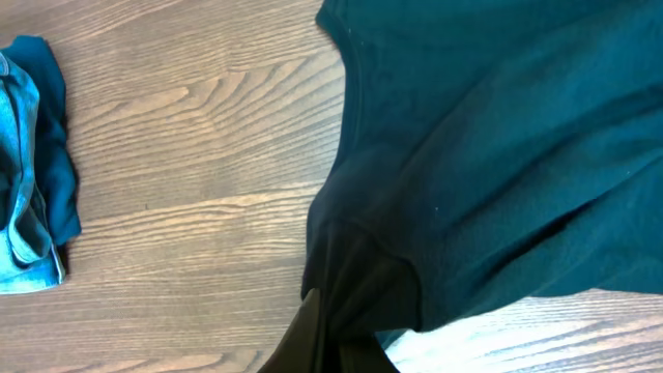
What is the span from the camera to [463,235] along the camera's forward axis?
0.27 m

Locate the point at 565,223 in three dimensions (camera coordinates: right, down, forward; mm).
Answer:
(181, 28, 261)

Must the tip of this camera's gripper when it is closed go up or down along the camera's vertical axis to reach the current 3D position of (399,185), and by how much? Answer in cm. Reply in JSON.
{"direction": "up", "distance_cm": 3.5}

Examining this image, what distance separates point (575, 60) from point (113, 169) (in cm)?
45.2

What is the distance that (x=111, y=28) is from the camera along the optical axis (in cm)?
36.6

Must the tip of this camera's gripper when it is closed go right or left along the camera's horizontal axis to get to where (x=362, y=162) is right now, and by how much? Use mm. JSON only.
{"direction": "right", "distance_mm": 27}

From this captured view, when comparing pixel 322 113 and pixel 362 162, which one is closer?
pixel 362 162

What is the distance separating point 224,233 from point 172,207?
0.07 meters

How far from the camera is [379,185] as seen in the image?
289 millimetres

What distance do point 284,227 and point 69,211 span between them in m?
0.24

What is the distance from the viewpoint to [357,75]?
12.37 inches

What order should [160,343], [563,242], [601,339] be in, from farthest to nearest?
[160,343] → [601,339] → [563,242]

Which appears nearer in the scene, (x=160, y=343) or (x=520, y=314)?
(x=520, y=314)

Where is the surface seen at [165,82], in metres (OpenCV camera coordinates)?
(-0.178, -0.112, 0.356)

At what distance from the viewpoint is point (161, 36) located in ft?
1.17

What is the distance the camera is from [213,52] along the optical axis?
1.134 feet

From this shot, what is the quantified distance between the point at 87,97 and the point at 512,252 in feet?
1.50

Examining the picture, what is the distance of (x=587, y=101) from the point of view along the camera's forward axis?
0.26 meters

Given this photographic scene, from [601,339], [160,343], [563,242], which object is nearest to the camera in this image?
[563,242]

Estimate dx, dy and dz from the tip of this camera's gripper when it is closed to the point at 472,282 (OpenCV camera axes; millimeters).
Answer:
(116, 44, 180)

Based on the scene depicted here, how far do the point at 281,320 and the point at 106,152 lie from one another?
0.871 feet

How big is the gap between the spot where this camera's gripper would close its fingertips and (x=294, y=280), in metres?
0.25

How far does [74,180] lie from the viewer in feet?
1.20

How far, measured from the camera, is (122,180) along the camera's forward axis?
36.7 cm

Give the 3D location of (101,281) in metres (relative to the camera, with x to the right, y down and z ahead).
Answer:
(-0.261, 0.106, 0.375)

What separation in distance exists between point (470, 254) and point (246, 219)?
8.41 inches

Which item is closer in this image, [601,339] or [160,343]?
[601,339]
